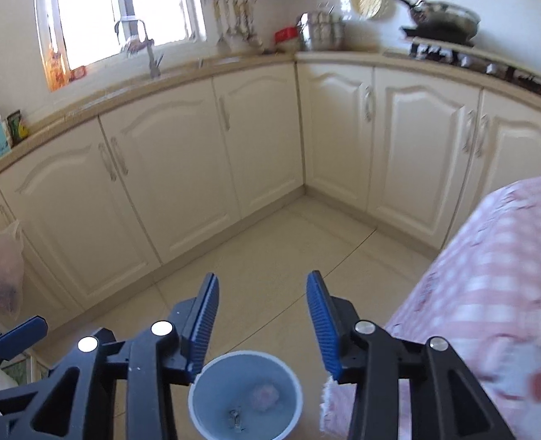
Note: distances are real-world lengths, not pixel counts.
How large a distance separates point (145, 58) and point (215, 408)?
59.62 inches

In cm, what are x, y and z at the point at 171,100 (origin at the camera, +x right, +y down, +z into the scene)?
(-33.3, -40.2, 75.5)

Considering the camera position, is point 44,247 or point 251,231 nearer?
point 44,247

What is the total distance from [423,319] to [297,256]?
86.5cm

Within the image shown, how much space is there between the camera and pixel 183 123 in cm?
82.5

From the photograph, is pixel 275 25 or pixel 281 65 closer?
pixel 281 65

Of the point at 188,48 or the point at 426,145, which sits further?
the point at 188,48

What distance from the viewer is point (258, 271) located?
1.057 metres

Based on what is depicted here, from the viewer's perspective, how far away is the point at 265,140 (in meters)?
1.105

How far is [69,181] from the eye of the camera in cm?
63.5

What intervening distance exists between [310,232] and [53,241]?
3.600 ft

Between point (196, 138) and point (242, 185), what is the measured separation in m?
0.325

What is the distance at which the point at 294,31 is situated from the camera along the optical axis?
1262 millimetres

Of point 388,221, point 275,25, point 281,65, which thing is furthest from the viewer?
point 275,25

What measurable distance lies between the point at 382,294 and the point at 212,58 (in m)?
1.521

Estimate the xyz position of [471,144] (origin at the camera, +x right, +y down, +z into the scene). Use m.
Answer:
(0.651, -0.237, 0.612)

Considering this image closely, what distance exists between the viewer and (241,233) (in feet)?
4.135

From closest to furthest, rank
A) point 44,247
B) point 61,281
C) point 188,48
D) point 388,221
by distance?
point 44,247 → point 61,281 → point 388,221 → point 188,48

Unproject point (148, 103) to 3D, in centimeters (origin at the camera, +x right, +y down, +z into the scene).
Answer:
(-39.6, -38.0, 70.9)

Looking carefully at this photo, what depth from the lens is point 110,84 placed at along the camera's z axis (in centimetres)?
99.0

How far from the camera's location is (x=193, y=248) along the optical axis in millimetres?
1109

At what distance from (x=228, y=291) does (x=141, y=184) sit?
20.79 inches

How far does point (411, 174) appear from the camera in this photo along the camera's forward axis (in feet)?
2.860
